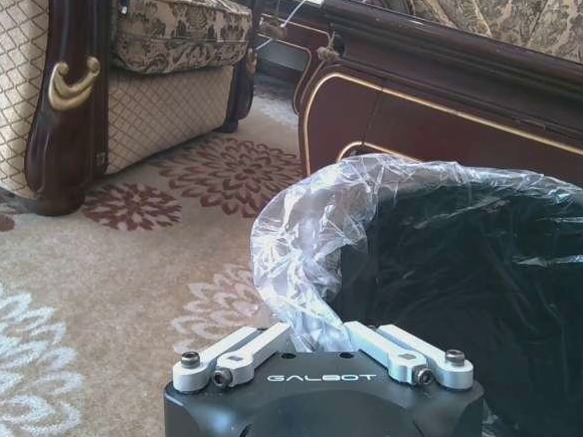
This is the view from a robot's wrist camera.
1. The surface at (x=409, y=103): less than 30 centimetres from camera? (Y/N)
N
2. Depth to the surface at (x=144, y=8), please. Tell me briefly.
The distance from the camera to the surface at (x=144, y=8) is 76.6 centimetres.
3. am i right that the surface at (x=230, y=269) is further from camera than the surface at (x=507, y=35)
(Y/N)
N
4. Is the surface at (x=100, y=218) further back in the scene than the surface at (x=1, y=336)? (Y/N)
Y
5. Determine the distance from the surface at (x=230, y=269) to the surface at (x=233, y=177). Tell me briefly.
The surface at (x=233, y=177) lies at a distance from the surface at (x=230, y=269) of about 45.2 centimetres.
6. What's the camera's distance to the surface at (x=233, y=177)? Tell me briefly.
The surface at (x=233, y=177) appears at a camera distance of 118.0 centimetres.
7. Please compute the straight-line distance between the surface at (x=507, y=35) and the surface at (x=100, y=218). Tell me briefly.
Going straight from the surface at (x=507, y=35) to the surface at (x=100, y=218) covers 209.6 centimetres.
